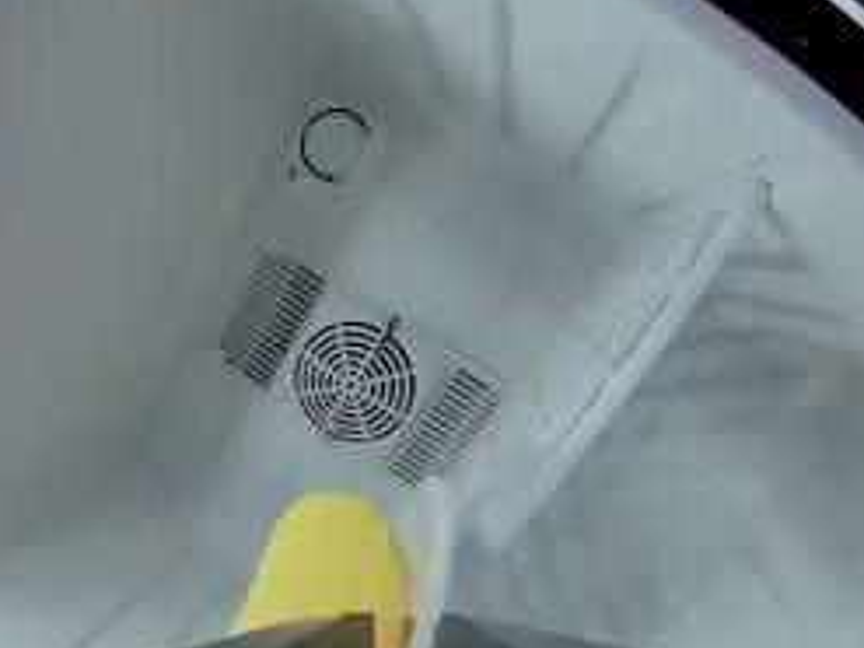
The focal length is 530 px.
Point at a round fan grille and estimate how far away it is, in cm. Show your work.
Position in the image: (351, 373)
Opposite edges: (295, 383), (414, 383)
Span in pixels = 414 - 295 = 119 px
True span ≈ 7.9 cm
Distance = focal length · true span / span in pixels = 530 · 7.9 / 119 = 35.2 cm
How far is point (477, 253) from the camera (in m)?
0.311
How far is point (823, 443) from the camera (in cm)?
24.9
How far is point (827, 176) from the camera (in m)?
0.103
